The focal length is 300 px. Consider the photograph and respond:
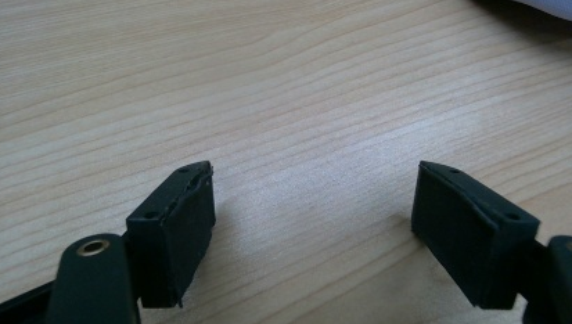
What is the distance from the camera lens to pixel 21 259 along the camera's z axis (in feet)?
0.329

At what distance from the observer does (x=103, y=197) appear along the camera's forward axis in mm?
112

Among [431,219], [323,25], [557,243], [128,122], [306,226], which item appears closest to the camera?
[557,243]

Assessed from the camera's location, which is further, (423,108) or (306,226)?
(423,108)

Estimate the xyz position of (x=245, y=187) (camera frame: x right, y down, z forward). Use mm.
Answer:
(-15, 10, 114)

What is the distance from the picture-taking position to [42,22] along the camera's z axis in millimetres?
159

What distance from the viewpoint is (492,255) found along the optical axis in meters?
0.065

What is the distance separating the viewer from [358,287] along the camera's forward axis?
0.098m

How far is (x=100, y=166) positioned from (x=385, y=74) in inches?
5.16

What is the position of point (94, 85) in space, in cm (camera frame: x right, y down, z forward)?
(-8.9, -3.6, 13.8)

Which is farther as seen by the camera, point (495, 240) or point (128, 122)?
point (128, 122)

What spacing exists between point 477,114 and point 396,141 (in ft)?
0.135

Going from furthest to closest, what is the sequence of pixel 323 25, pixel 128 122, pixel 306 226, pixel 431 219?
pixel 323 25, pixel 128 122, pixel 306 226, pixel 431 219

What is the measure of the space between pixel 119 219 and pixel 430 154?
12.2cm

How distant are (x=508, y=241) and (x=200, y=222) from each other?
0.239 ft

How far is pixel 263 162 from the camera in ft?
0.392

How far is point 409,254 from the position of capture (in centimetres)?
10.3

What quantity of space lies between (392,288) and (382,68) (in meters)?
0.099

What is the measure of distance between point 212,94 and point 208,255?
71 millimetres

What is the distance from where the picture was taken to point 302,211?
0.110 metres

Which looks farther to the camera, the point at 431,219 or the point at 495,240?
the point at 431,219

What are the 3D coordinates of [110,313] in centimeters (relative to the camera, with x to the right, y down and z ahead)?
(-2.8, 2.4, 4.7)

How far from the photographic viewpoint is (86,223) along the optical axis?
0.107m
